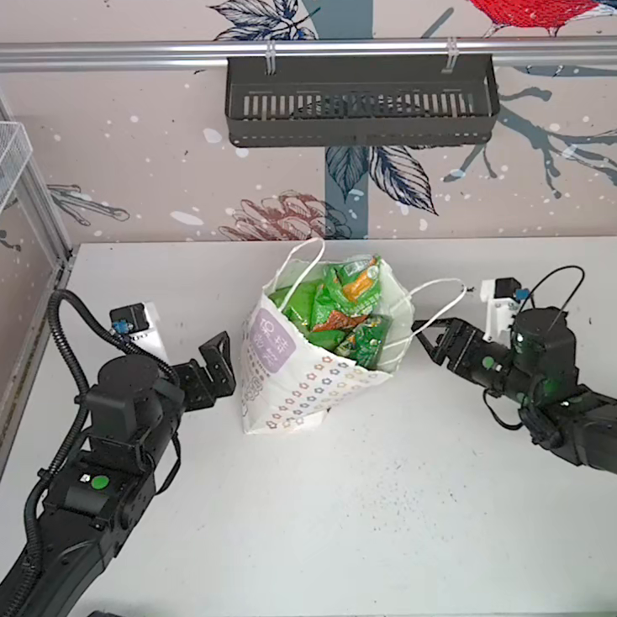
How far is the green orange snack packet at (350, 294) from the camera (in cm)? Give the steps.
Endpoints: (350, 258), (350, 329)
True span ≈ 10.3 cm
Span in pixels = 329 - 258 = 71 px
Focal length ≈ 610 px
Distance = focal length · true span / span in pixels = 610 · 10.3 / 71 = 88.5 cm
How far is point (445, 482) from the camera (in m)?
0.917
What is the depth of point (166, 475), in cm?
66.1
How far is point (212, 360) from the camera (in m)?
0.708
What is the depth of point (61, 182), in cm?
114.5
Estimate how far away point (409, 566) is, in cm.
84.8
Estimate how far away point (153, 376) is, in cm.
58.9
